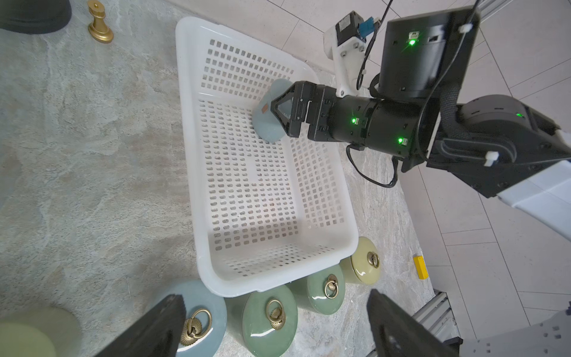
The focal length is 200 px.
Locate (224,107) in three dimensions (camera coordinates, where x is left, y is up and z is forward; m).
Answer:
(0.105, 0.142, 0.388)

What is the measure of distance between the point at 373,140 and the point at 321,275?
189 millimetres

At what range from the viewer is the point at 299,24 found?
1.682 ft

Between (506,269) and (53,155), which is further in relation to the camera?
(506,269)

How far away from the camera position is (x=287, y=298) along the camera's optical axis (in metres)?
0.252

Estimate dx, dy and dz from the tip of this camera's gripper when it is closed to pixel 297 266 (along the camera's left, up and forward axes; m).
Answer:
(-0.025, -0.048, 0.164)

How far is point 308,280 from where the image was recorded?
0.949ft

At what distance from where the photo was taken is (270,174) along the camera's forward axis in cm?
40.1

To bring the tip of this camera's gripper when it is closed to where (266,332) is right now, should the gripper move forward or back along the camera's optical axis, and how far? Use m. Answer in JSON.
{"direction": "forward", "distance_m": 0.138}

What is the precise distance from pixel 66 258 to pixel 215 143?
23.4 cm

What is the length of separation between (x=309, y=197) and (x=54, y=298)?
365 mm

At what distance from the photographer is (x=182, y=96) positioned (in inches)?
9.34

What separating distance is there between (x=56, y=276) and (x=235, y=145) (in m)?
0.279

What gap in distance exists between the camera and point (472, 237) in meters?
0.585

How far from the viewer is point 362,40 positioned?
0.911 ft

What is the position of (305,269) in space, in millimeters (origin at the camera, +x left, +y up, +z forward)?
(-36, -103, 264)

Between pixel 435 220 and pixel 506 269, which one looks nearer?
pixel 506 269

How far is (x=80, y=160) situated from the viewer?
0.251 metres

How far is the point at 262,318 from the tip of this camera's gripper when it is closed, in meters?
0.170

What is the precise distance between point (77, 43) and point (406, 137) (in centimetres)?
45.3

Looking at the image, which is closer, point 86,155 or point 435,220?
point 86,155

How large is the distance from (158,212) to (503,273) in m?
0.839

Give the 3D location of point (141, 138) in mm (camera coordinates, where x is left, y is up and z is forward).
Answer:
(203, 65, 296)

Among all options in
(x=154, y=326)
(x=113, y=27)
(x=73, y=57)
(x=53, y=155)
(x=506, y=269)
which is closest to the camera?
(x=154, y=326)

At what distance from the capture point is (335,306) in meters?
0.297

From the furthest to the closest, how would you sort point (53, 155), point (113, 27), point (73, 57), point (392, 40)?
point (113, 27), point (73, 57), point (53, 155), point (392, 40)

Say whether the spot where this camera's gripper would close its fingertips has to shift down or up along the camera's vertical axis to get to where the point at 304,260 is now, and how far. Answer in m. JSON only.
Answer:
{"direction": "down", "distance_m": 0.046}
